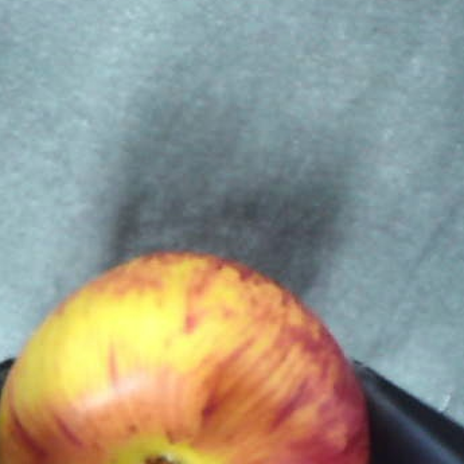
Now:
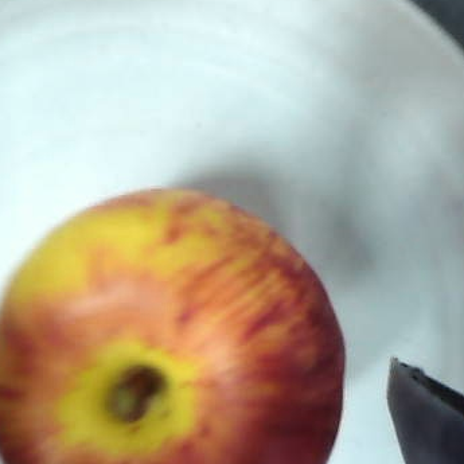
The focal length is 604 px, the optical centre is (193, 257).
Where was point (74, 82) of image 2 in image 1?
out of view
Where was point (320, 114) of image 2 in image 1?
out of view
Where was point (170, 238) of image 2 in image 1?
moved
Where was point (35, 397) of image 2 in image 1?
moved
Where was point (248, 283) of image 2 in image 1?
moved
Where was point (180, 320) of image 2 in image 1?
moved
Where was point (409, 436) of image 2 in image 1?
on the gripper
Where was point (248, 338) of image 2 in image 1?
moved
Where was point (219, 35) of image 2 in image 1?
out of view
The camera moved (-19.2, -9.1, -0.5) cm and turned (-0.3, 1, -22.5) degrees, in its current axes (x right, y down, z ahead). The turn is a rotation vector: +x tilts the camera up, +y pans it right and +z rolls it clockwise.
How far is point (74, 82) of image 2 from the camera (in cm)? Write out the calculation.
In image 1: out of view, so can't triangulate
Estimated depth: about 15.9 cm
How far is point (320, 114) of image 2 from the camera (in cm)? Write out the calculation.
In image 1: out of view, so can't triangulate
Estimated depth: about 15.7 cm
